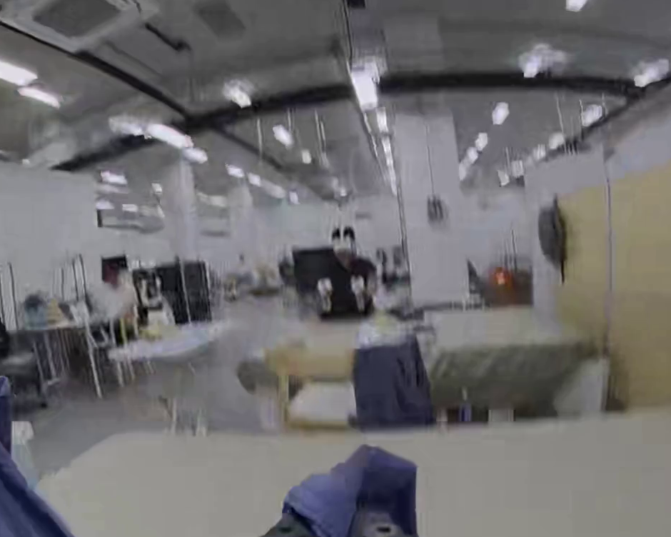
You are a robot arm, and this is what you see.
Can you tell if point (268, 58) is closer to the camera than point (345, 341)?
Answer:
no
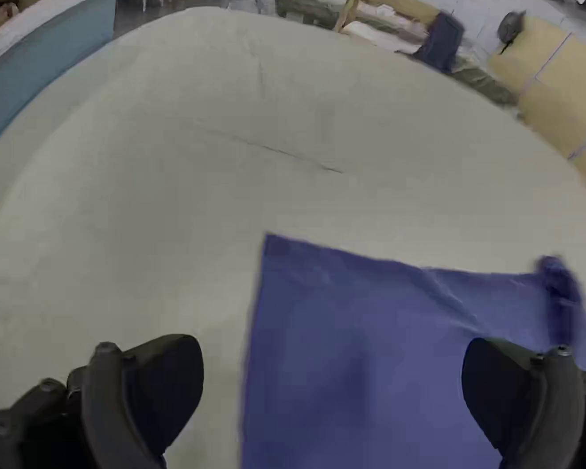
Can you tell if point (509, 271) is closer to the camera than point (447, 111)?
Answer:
yes
